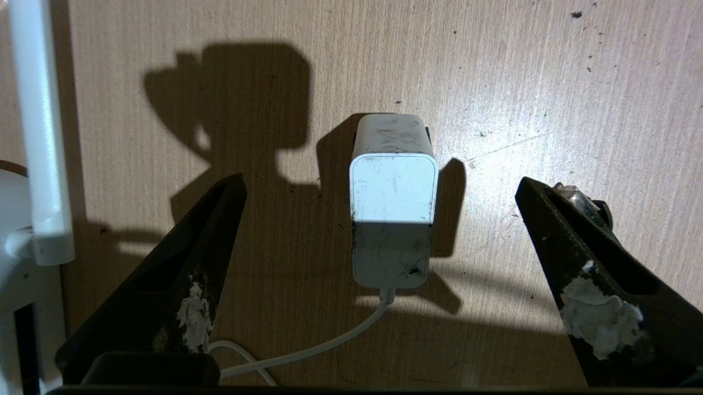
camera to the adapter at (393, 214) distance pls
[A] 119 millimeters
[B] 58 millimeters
A
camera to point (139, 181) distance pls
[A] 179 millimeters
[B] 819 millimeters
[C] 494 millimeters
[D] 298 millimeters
A
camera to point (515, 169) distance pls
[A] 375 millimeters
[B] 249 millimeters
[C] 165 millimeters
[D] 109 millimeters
C
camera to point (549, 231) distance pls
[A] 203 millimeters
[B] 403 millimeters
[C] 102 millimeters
C
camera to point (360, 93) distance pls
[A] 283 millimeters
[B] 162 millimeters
B
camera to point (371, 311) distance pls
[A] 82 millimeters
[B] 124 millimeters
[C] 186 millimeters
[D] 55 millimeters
C
